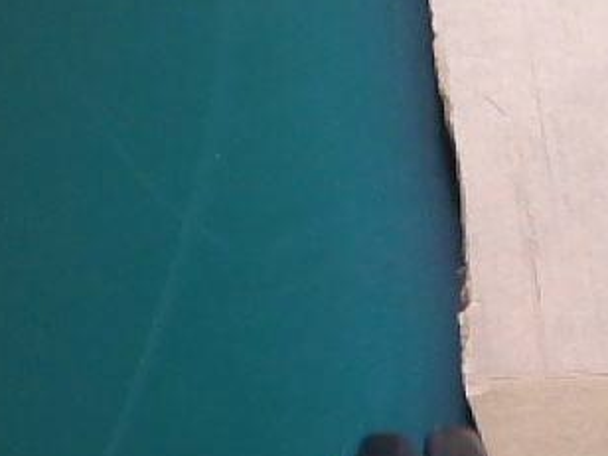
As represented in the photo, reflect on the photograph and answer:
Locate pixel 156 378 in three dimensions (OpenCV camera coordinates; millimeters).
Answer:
(-46, 48, 315)

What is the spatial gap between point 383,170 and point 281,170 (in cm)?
3.7

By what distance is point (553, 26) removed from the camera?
350 millimetres

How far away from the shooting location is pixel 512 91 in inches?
13.35

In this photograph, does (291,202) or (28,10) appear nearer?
(291,202)

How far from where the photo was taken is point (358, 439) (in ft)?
0.946

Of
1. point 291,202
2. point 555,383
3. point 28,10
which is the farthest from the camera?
point 28,10

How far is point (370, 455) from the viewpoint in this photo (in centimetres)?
10.7

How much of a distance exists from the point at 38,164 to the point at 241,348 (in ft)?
0.371

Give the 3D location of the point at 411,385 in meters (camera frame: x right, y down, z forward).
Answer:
(0.032, 0.048, 0.293)

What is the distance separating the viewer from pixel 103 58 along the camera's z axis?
0.391 meters

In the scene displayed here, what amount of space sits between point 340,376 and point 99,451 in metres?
0.077

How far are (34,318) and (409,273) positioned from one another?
0.126m

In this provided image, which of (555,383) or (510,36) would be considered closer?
(555,383)

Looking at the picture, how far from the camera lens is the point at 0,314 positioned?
1.115 feet

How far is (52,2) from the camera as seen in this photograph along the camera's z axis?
0.412m

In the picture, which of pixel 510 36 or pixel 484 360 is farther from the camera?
pixel 510 36

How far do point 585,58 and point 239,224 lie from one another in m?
0.135

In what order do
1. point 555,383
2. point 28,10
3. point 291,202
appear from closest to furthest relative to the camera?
point 555,383
point 291,202
point 28,10

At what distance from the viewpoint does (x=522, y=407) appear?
272mm

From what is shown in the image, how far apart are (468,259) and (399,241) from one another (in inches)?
0.98

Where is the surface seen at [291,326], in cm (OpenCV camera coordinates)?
(-0.4, 3.2, 31.2)

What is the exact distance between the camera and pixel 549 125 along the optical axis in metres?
0.329
